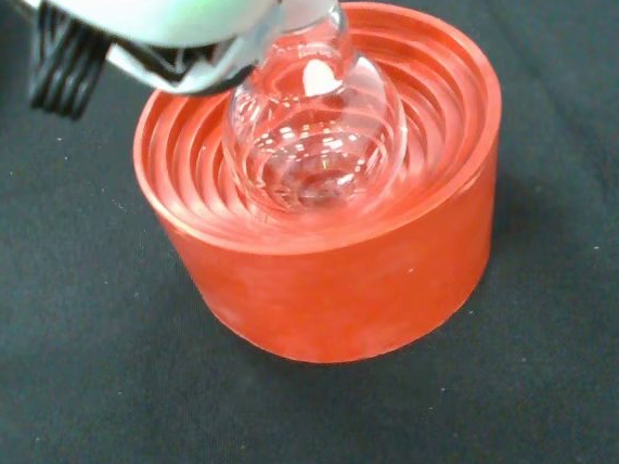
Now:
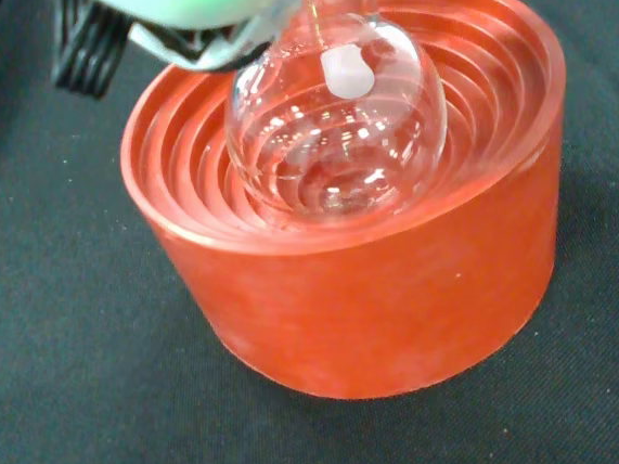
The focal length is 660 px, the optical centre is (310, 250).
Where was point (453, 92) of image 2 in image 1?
[411, 109]
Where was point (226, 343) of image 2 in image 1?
[217, 314]
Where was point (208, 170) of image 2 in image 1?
[205, 168]
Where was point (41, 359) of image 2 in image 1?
[54, 323]
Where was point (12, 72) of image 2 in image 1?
[0, 44]
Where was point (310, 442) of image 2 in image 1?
[288, 397]
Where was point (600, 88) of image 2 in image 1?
[538, 98]
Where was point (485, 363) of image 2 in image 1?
[429, 336]
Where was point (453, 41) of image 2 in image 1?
[413, 65]
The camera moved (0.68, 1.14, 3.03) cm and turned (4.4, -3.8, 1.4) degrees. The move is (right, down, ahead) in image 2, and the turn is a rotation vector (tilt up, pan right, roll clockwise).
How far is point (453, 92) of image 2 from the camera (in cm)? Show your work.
Same point in image 1: (411, 109)
Lens distortion: small
With the camera's turn undone = (411, 109) rotated by (-4.4, 3.8, -1.4) degrees = (452, 157)
Shift in y = 157 - 92 = 65 px
Pixels from centre = 157 - 250 = -93 px
Depth = (focal length * move down - pixels from centre * move ahead) / shift = (660 * 1.14 - (-93) * 3.03) / 65 = (752.4 - (-281.79)) / 65 = 1034.19 / 65 = 15.9 cm
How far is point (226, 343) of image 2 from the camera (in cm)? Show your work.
Same point in image 1: (217, 314)
Lens distortion: small
With the camera's turn undone = (217, 314) rotated by (-4.4, 3.8, -1.4) degrees = (263, 367)
Shift in x = 263 - 226 = 37 px
Pixels from centre = 263 - 310 = -47 px
Depth = (focal length * move right - pixels from centre * move ahead) / shift = (660 * 0.68 - (-47) * 3.03) / 37 = (448.8 - (-142.41)) / 37 = 591.21 / 37 = 16.0 cm
